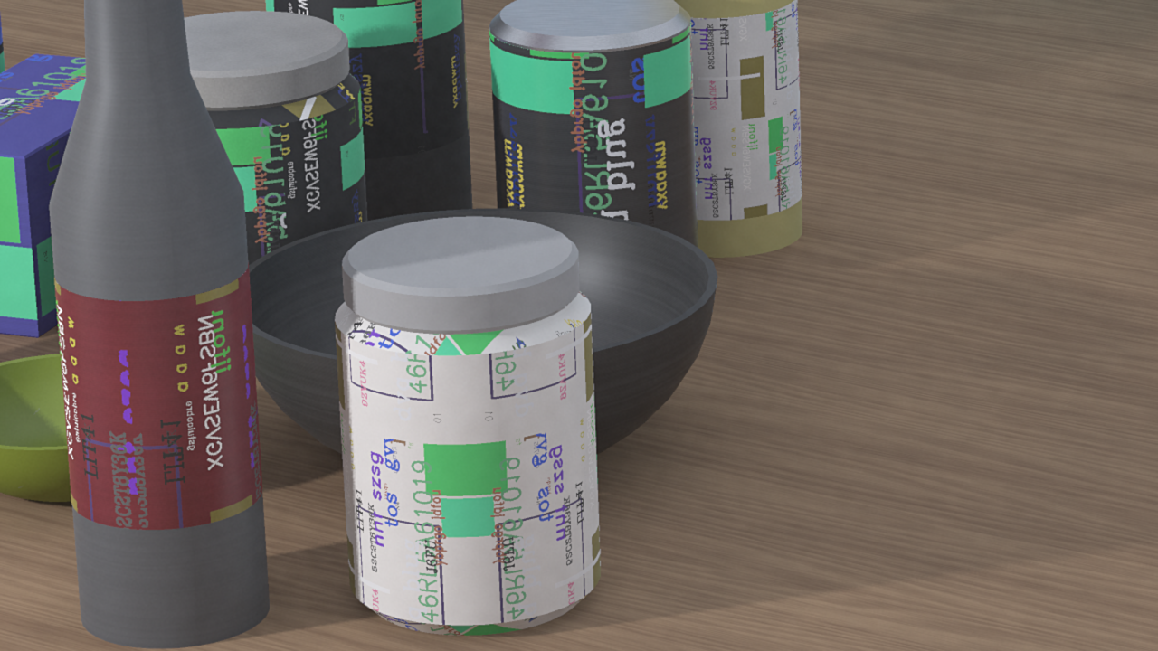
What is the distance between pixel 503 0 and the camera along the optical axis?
87.52 inches

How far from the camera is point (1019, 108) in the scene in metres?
2.036

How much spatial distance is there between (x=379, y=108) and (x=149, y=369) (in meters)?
0.383

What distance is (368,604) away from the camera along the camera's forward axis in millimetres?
1537

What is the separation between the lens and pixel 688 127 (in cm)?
179.7

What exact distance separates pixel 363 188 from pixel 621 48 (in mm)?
108

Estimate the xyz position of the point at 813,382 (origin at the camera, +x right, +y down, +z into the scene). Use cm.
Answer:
(8.3, 2.0, 173.3)

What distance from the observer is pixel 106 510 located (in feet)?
4.977

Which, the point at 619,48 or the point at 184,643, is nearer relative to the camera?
the point at 184,643

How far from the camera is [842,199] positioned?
192.9 cm

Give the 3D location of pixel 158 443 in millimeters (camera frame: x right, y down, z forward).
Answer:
(-129, 36, 1504)

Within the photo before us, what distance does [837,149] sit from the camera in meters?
1.991

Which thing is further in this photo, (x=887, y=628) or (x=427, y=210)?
(x=427, y=210)

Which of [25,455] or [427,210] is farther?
[427,210]

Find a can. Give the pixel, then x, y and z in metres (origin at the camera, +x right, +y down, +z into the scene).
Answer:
(596, 110), at (0.006, -0.078, 1.769)

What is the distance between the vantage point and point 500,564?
4.971 feet

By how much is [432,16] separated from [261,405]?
203mm

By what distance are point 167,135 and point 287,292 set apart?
0.230 metres
